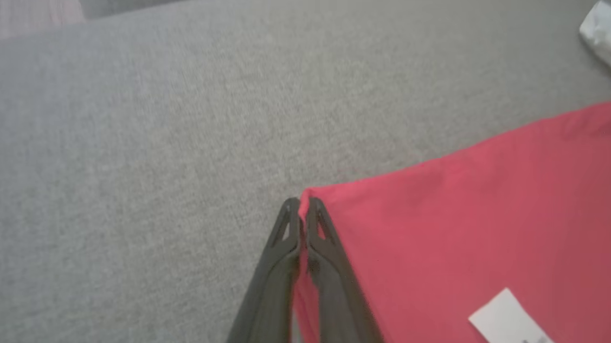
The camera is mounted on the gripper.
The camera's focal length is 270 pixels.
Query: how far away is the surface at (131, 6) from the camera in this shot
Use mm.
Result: Close to 281 mm.
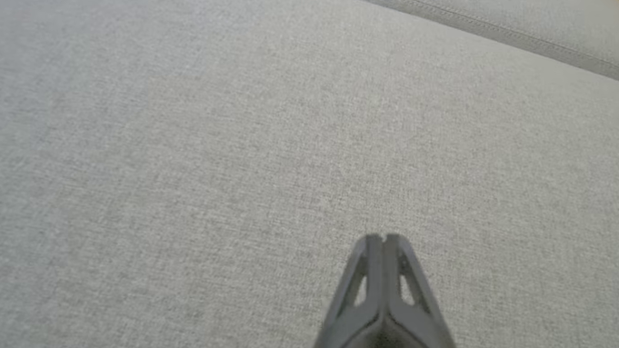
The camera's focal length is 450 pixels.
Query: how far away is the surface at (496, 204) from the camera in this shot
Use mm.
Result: Close to 232 mm.
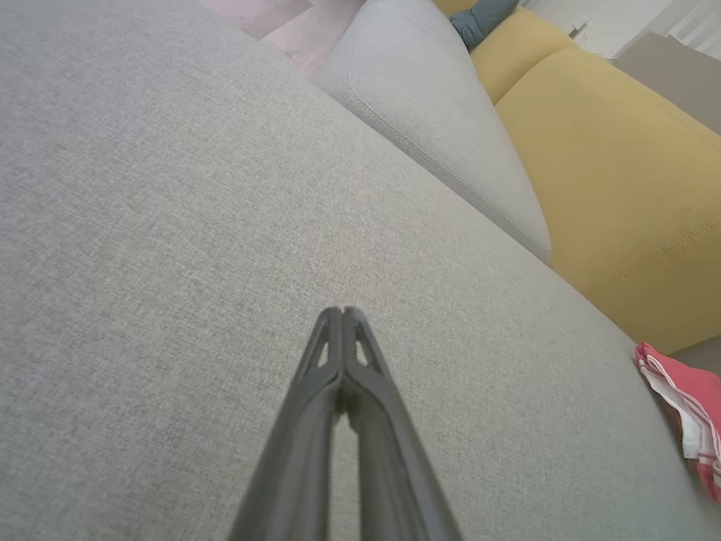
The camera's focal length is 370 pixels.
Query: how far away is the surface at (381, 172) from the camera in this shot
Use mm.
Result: Close to 350 mm.
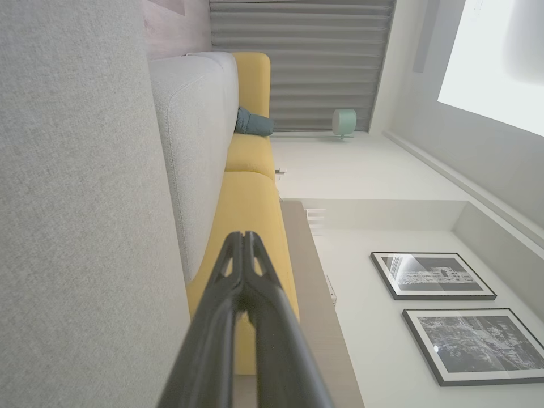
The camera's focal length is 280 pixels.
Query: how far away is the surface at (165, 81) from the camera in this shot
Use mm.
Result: Close to 621 mm.
